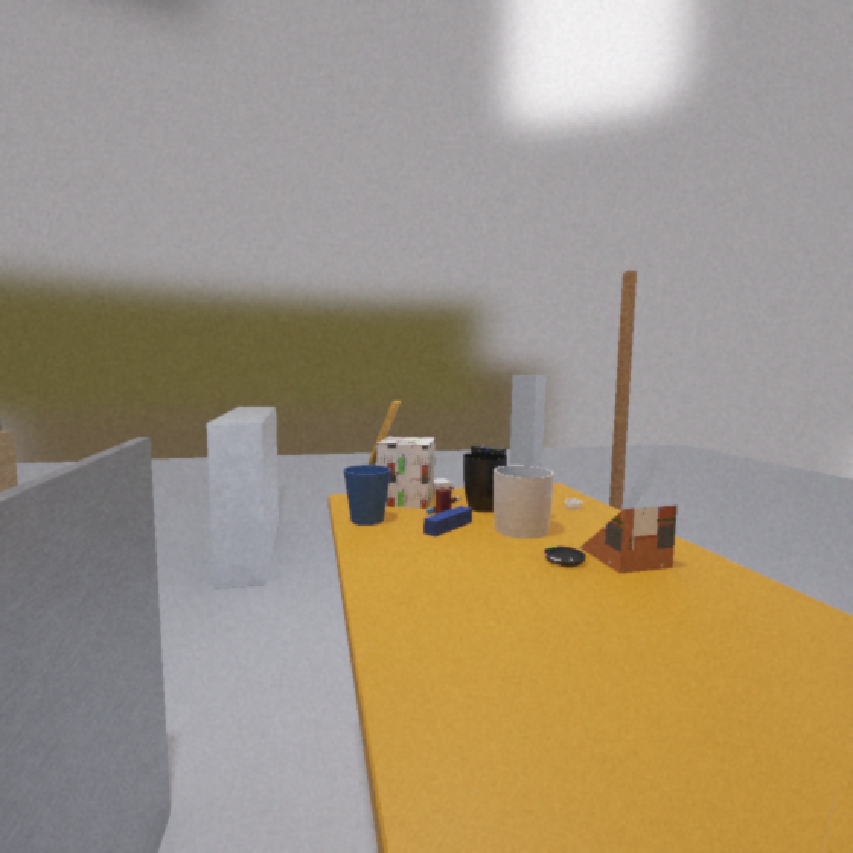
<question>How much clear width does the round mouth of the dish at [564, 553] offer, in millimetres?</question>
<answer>~51 mm.</answer>
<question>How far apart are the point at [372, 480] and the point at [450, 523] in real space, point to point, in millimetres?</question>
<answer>~142 mm.</answer>
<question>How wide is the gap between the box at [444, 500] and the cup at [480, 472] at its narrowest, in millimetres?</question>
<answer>~52 mm.</answer>
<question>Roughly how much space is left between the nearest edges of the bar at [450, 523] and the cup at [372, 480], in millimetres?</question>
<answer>~83 mm.</answer>
